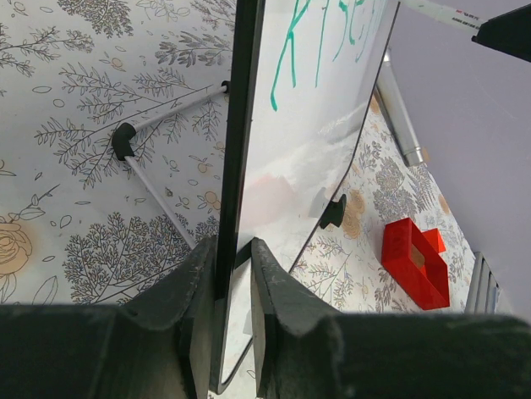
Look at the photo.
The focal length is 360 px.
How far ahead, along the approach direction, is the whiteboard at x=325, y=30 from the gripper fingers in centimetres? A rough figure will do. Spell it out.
five centimetres
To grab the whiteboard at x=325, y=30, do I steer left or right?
right
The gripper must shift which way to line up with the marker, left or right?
right
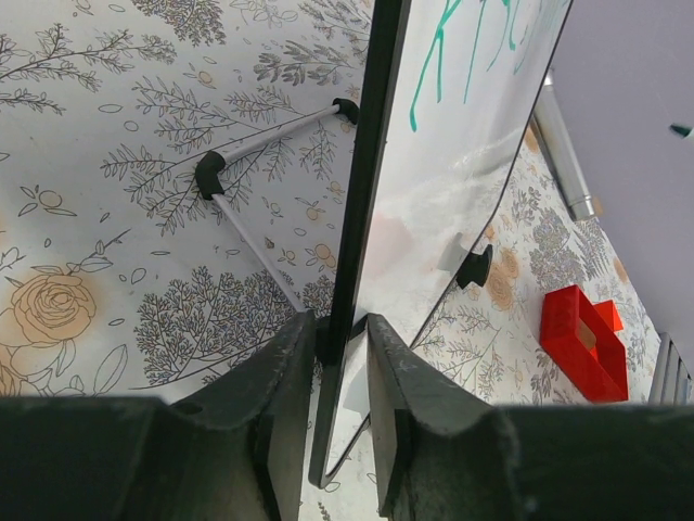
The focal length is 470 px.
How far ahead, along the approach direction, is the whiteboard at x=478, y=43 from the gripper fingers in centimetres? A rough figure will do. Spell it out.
seven centimetres
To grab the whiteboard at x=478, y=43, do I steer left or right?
right
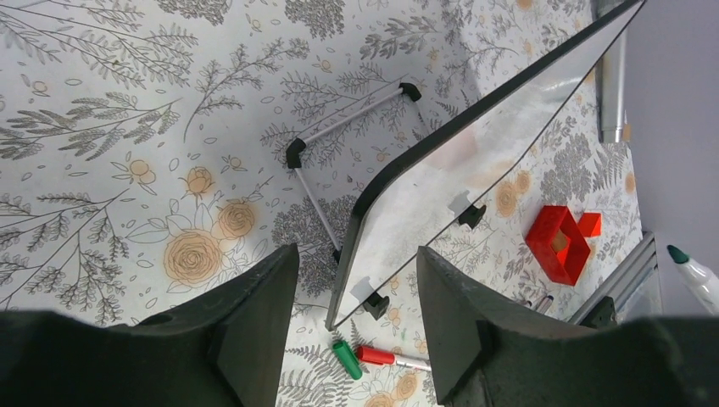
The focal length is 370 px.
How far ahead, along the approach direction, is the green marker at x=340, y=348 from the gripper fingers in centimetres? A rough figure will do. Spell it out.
three centimetres
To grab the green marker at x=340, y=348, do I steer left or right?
left
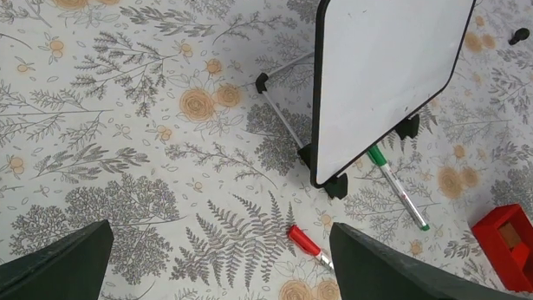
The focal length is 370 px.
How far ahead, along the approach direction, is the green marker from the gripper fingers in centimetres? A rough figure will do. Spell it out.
twenty-five centimetres
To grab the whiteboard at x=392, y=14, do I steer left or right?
right
